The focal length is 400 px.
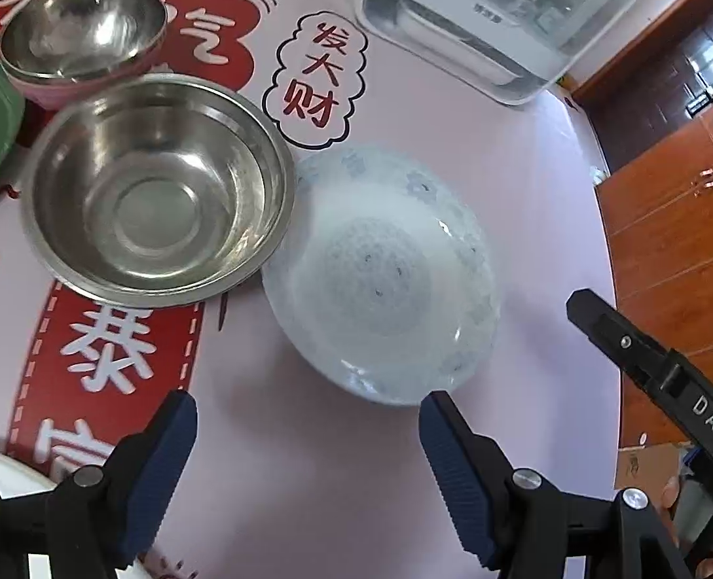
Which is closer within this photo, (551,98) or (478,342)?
(478,342)

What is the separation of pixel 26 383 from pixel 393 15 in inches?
18.56

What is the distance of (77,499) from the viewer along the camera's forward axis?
5.8 cm

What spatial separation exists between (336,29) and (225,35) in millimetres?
129

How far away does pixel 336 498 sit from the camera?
218 millimetres

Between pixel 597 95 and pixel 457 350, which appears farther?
pixel 597 95

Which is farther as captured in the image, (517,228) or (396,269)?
(517,228)

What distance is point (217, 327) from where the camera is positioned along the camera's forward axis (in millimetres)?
221

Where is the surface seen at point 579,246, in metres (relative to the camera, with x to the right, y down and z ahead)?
(0.263, -0.050, 0.419)

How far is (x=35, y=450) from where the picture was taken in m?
0.151

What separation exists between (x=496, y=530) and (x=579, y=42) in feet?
1.568

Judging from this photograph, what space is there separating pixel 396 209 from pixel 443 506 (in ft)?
0.723

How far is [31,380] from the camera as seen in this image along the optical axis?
162mm

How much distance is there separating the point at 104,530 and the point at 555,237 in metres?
0.447

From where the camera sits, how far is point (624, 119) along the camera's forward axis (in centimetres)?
219.9

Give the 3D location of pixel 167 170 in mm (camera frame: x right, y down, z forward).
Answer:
(-121, -79, 233)

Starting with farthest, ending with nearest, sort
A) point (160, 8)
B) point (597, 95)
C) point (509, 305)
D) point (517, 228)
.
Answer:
1. point (597, 95)
2. point (517, 228)
3. point (509, 305)
4. point (160, 8)

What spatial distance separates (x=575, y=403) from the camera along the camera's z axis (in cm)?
33.5

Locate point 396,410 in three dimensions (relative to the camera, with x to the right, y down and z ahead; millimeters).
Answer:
(27, 78, 253)

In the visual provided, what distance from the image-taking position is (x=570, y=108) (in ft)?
7.864

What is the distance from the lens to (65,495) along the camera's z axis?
0.189ft

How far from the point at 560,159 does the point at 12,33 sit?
0.592 m

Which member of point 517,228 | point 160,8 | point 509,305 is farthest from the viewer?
point 517,228
